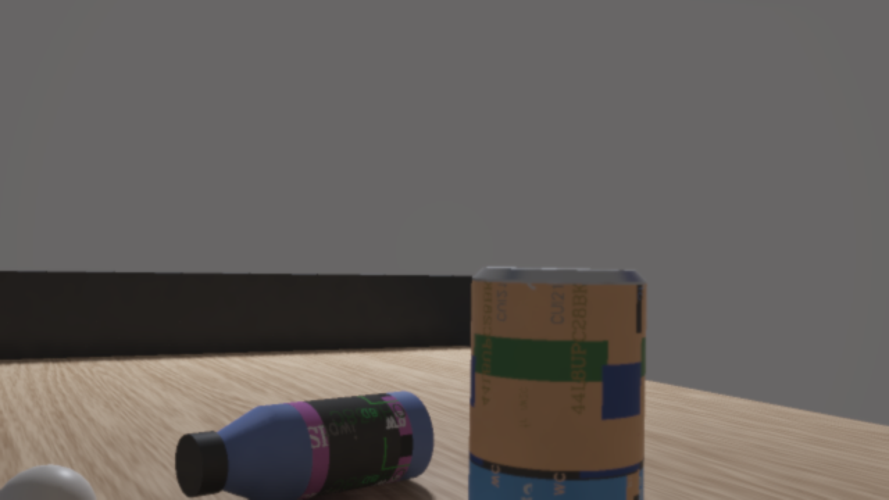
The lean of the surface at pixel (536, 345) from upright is 0 degrees.
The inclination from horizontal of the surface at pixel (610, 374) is 90 degrees.
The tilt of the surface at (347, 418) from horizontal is 46 degrees.
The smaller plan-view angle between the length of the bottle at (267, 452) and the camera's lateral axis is 41 degrees.
